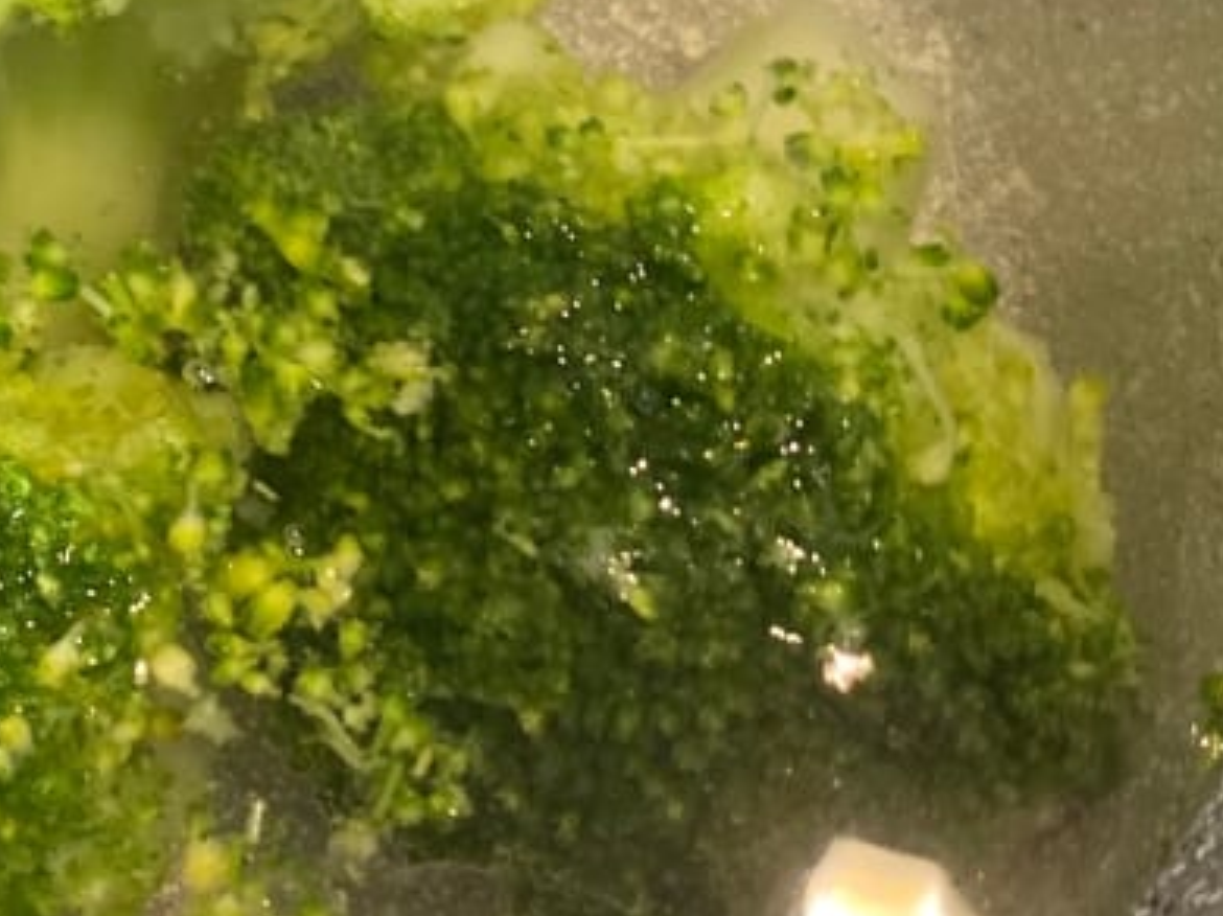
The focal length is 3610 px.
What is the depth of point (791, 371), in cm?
27.7
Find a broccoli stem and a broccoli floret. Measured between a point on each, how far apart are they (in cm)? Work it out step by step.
Broccoli stem: pixel (54, 130), depth ~ 30.4 cm
Broccoli floret: pixel (650, 478), depth ~ 27.6 cm
Offset in the image plane ~ 5.4 cm
Depth offset = 30.4 - 27.6 = 2.8 cm
Distance = sqrt(offset in the image plane**2 + depth offset**2) = sqrt(5.4**2 + 2.8**2) = 6.1 cm
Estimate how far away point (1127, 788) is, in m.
0.28
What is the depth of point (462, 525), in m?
0.28
